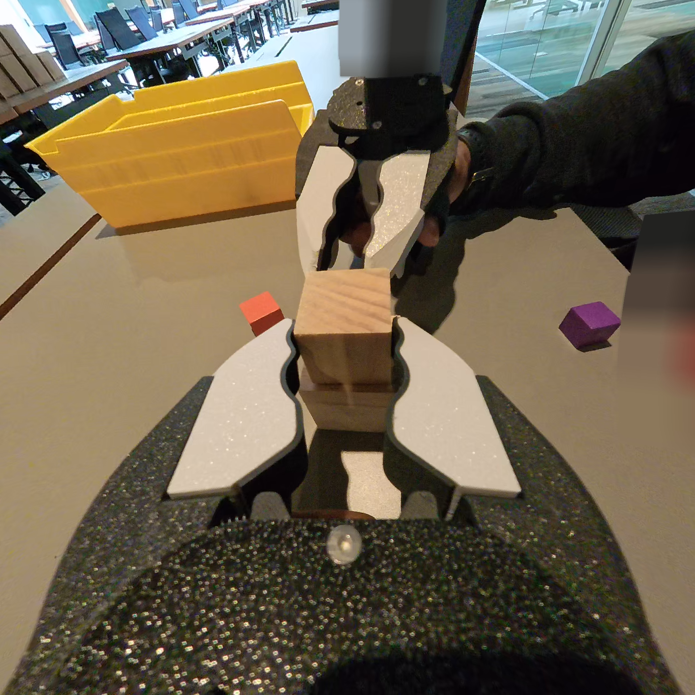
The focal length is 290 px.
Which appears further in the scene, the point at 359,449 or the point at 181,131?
the point at 181,131

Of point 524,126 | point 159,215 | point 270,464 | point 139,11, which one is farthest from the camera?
point 139,11

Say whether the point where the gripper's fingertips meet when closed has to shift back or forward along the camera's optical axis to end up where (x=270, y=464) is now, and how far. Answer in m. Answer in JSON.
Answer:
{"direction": "back", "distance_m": 0.077}

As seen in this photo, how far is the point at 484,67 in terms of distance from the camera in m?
3.439

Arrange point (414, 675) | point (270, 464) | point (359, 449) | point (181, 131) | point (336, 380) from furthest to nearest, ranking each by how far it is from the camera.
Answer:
point (181, 131) > point (359, 449) > point (336, 380) > point (270, 464) > point (414, 675)

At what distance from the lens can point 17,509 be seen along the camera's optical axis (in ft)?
0.579

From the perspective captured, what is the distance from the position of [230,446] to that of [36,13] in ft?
26.074

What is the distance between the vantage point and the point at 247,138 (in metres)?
0.312

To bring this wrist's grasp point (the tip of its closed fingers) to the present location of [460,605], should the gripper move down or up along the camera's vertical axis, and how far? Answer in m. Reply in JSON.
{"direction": "down", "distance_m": 0.048}

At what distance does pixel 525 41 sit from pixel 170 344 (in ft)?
16.677

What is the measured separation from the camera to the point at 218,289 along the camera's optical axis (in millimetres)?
285

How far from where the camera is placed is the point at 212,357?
0.759ft

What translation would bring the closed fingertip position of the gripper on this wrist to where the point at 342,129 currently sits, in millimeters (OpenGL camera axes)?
(-3, 124, -34)

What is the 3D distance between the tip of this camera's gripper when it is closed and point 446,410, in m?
0.073

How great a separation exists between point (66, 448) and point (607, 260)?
0.431 m

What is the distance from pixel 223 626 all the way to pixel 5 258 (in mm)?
567

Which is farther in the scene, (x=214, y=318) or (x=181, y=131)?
(x=181, y=131)

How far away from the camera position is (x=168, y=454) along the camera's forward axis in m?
0.069

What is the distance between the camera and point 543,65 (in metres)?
2.914

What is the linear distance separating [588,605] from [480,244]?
11.01 inches

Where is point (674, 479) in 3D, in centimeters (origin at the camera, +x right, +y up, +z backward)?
(16.1, -6.5, -14.4)

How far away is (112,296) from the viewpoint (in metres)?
0.298

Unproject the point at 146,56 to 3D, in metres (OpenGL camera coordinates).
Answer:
(-2.019, 2.924, -2.928)

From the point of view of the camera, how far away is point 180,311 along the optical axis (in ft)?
0.892

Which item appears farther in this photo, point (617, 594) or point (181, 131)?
point (181, 131)

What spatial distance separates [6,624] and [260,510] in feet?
0.656

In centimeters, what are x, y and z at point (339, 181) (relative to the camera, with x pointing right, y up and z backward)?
(-0.5, 9.6, -16.9)
